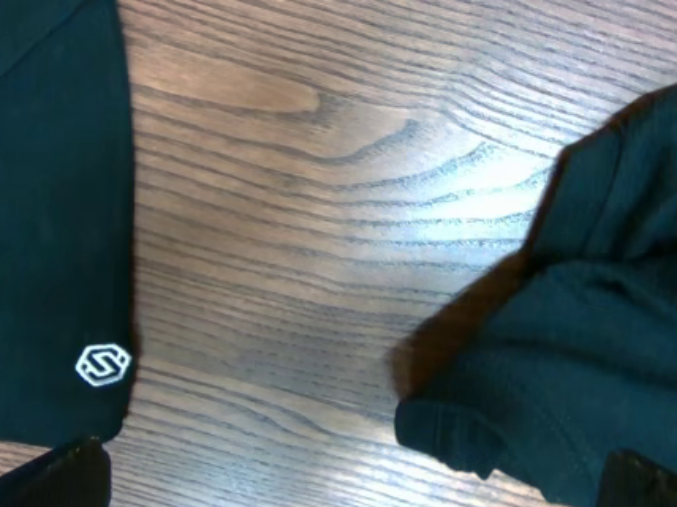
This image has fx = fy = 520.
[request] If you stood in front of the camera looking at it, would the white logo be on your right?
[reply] Yes.
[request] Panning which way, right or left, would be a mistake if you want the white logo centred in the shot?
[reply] Right.
